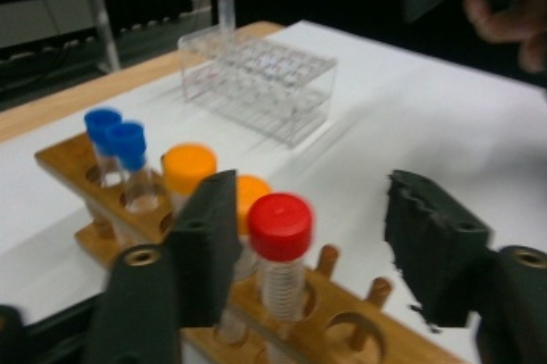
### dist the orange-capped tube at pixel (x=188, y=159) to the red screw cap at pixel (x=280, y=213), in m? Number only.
0.051

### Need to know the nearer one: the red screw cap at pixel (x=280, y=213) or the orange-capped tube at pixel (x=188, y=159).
red screw cap

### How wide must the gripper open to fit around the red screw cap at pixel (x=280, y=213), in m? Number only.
0.019

